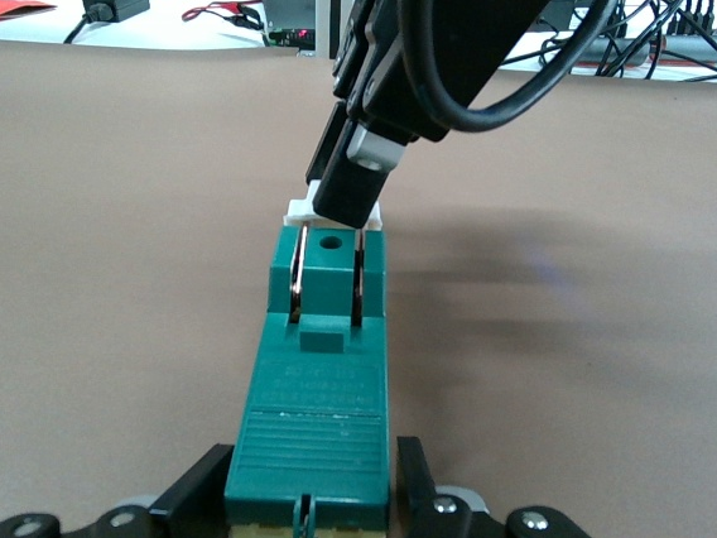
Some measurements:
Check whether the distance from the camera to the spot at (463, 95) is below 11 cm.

No

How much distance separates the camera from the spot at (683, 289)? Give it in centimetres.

24.5 cm

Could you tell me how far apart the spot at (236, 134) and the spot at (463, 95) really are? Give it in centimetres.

25.4 cm

